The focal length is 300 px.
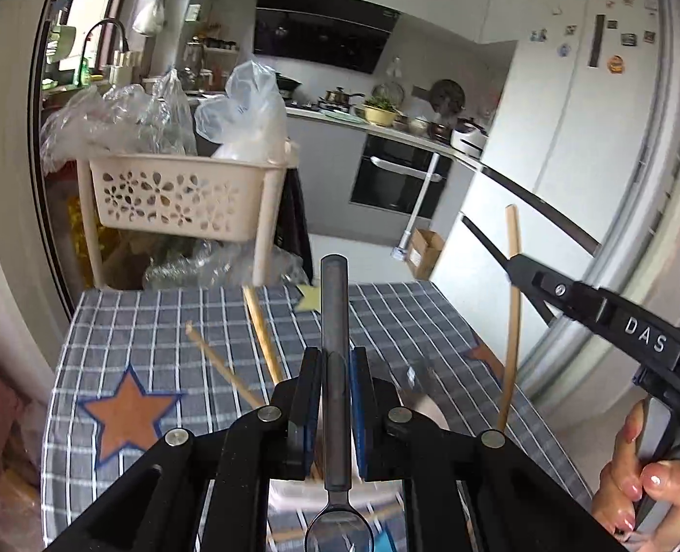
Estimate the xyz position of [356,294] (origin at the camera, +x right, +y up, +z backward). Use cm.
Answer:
(3.3, -3.7, -60.7)

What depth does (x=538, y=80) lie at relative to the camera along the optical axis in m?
0.851

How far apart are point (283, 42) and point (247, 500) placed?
2.280 meters

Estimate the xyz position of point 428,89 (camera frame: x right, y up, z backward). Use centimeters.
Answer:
(68.6, 144.0, -193.2)

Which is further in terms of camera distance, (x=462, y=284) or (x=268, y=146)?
(x=462, y=284)

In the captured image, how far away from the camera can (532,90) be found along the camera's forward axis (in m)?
0.900

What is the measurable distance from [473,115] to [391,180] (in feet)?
3.584

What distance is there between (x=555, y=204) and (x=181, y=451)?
1.150 m

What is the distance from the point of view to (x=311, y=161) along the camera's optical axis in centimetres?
169.0

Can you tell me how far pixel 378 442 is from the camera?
2.94 inches

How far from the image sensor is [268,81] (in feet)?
1.326

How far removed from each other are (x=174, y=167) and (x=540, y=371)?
3.274ft

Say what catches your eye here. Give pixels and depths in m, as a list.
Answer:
- beige utensil holder [296, 493]: 0.207 m
- metal spoon [334, 336]: 0.124 m
- beige basket shelf [173, 200]: 0.429 m
- grey checked cloth [139, 317]: 0.408 m

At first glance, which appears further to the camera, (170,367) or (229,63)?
(229,63)

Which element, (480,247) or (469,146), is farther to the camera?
(469,146)

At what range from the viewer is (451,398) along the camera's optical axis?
429 millimetres

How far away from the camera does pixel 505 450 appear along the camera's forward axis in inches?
2.42

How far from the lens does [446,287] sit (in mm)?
1511
